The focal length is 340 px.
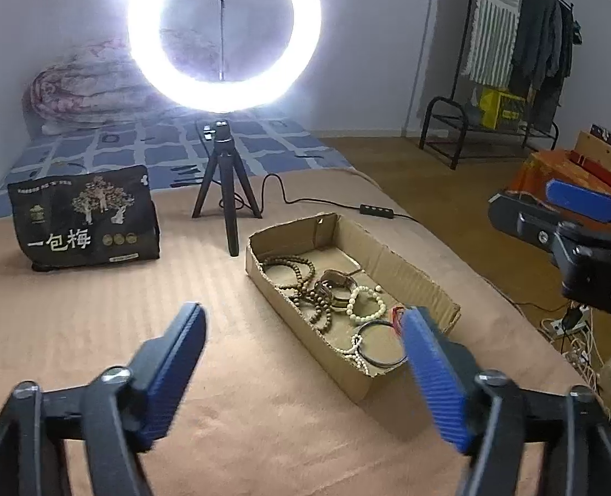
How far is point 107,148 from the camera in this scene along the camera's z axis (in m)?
0.838

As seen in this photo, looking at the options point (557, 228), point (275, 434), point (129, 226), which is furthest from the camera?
point (129, 226)

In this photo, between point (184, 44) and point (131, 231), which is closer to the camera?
point (131, 231)

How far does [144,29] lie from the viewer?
335mm

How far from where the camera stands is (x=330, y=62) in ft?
5.638

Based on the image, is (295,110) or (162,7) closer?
(162,7)

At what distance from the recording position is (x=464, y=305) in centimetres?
48.0

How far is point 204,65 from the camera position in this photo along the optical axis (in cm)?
101.9

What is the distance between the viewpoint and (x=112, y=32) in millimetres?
1083

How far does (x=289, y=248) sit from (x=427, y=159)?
170.0 cm

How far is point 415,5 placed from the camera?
1.652 meters

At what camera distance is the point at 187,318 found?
104mm

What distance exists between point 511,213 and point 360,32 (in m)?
1.972

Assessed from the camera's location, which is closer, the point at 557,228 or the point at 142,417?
the point at 142,417

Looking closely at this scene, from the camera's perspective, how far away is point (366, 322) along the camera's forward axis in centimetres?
42.0

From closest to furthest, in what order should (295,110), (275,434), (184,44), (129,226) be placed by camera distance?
(275,434), (129,226), (184,44), (295,110)

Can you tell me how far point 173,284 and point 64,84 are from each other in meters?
0.940

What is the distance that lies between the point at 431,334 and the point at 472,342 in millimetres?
384

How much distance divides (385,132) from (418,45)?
2.184ft

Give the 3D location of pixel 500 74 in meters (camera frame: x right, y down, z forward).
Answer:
(1.295, -1.117, 1.735)

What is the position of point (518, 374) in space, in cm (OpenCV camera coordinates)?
(29.0, 18.0, 37.3)

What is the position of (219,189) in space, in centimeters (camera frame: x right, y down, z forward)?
(-18.1, -12.3, 68.6)

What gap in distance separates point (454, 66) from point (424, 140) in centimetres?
70.8
